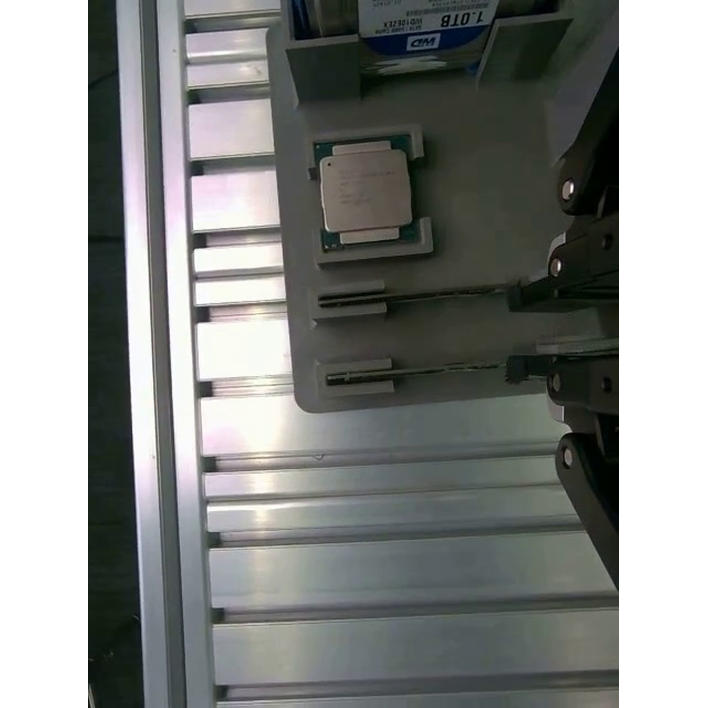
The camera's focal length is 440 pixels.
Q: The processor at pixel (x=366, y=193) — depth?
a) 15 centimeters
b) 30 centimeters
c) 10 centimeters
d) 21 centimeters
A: d
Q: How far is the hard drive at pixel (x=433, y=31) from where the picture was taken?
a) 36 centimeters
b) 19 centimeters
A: b
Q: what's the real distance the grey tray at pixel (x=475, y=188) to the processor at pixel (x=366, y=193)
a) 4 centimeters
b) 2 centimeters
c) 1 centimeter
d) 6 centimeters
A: d
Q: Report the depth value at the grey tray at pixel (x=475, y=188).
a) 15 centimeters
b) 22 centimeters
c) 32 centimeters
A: b
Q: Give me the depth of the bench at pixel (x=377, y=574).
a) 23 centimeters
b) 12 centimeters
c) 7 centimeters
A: a
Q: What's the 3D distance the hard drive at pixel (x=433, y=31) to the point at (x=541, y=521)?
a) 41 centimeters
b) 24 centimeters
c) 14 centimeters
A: b
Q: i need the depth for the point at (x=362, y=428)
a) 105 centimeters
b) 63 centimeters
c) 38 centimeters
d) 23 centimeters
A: d
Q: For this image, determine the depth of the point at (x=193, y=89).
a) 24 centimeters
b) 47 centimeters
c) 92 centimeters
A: a
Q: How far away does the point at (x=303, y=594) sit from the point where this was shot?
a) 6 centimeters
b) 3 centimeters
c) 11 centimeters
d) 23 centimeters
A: d
